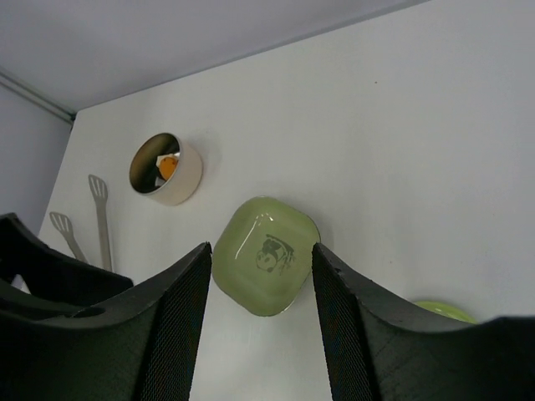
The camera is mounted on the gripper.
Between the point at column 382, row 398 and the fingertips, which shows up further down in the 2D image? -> the point at column 382, row 398
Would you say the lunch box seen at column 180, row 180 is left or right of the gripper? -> left
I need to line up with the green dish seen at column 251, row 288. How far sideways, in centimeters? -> left 1.8
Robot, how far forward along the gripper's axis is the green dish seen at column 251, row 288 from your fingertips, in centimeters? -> 12.0
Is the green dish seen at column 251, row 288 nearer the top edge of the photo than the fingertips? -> no
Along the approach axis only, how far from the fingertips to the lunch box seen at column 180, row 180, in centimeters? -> 28.8
